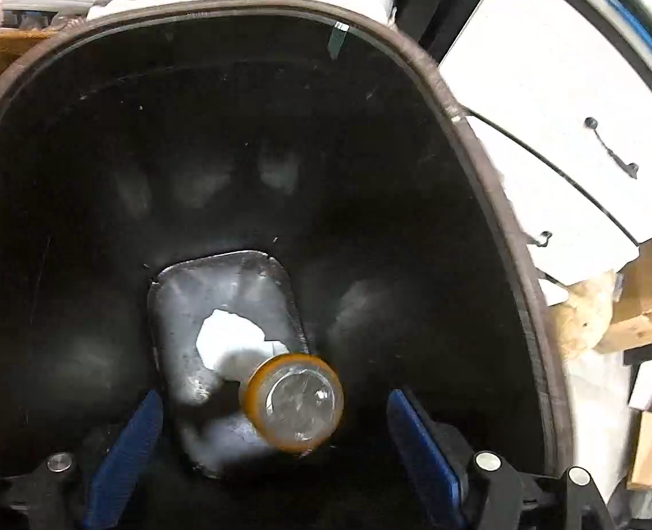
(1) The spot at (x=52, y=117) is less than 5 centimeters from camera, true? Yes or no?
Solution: No.
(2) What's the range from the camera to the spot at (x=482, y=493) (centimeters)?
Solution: Approximately 6.2 centimeters.
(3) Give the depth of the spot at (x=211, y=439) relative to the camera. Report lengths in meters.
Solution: Approximately 0.315 meters.
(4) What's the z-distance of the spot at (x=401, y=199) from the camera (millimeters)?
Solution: Approximately 197 millimeters.
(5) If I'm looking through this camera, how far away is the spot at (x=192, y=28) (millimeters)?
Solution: Approximately 137 millimeters.
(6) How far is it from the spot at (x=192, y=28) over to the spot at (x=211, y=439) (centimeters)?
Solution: Approximately 35.3 centimeters.
